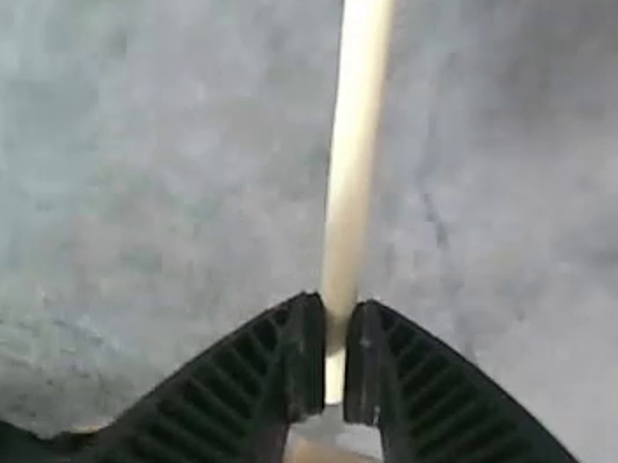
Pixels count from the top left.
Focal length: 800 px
estimated depth of the slim pale wooden chopstick located at (365, 37): 10.2 centimetres
depth reading for point (326, 430): 22.2 centimetres
depth of point (448, 396): 10.5 centimetres
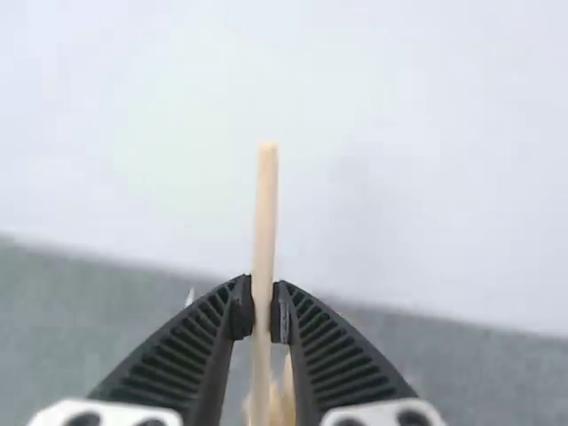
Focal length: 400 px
estimated depth of point (197, 342): 9.5 centimetres
depth reading for point (526, 94): 34.8 centimetres
depth of point (237, 127): 38.1 centimetres
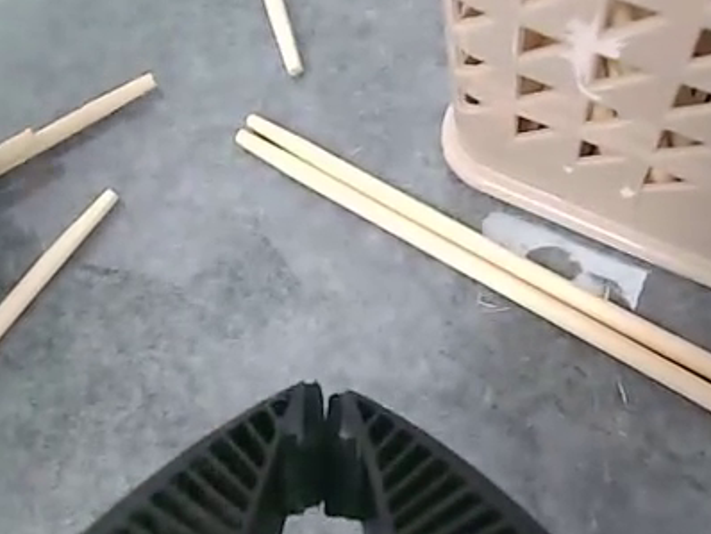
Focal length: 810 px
estimated depth of point (472, 508): 10.2 centimetres
depth reading for point (336, 81): 24.0 centimetres
depth of point (206, 20): 25.5 centimetres
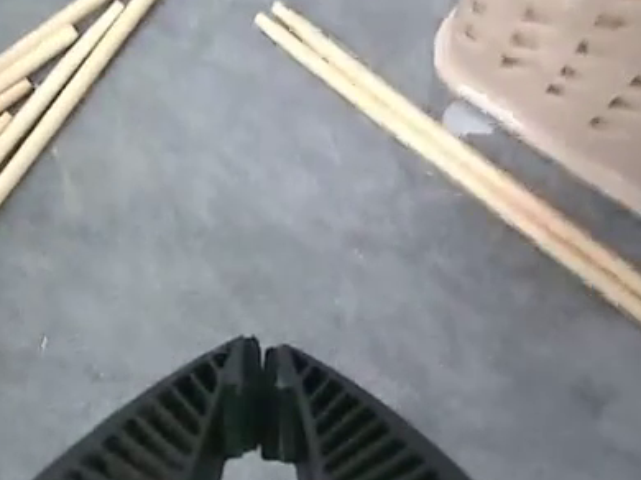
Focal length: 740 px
estimated depth of point (101, 303): 24.8 centimetres
depth reading for point (332, 226): 25.0 centimetres
depth of point (462, 290): 24.5 centimetres
